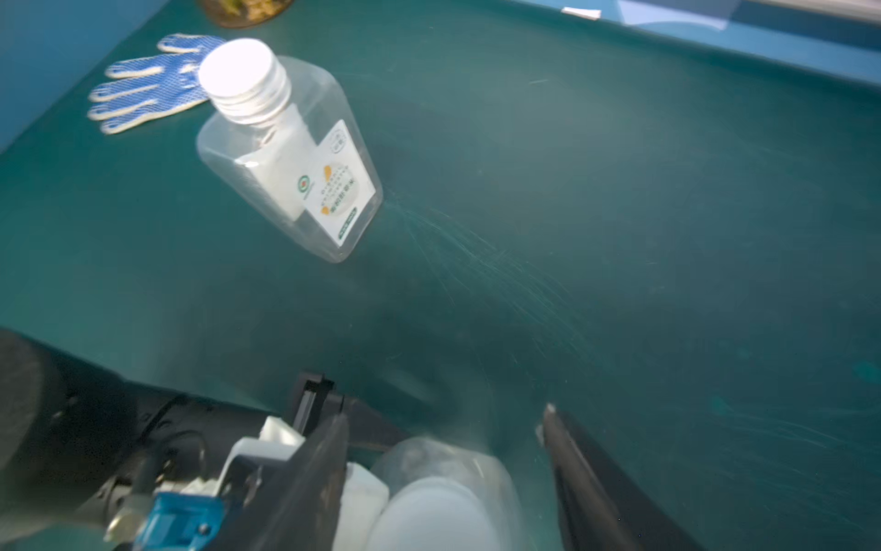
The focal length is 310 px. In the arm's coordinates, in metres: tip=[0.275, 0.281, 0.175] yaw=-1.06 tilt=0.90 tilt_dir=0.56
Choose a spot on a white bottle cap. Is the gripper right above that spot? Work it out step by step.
White bottle cap: pixel (243, 77)
Spot straight below the gripper: (457, 422)
Error right in the image ~ -0.111 m
Error up in the image ~ 0.162 m
Image right, in the arm's axes = (cos(yaw), sin(yaw)) = (cos(-1.06), sin(-1.06)) = (0.489, -0.872)
Image up, in the arm's axes = (-sin(yaw), cos(yaw)) = (0.872, 0.489)
Move = error right * image right + error up * image up = -0.111 * (0.489, -0.872) + 0.162 * (0.872, 0.489) = (0.087, 0.176) m
Goal = tip + move = (0.275, 0.281) + (0.087, 0.176) = (0.362, 0.457) m
Distance to move = sqrt(0.087**2 + 0.176**2) = 0.196 m
Lined up (within 0.02 m)? 0.196 >= 0.02, so no
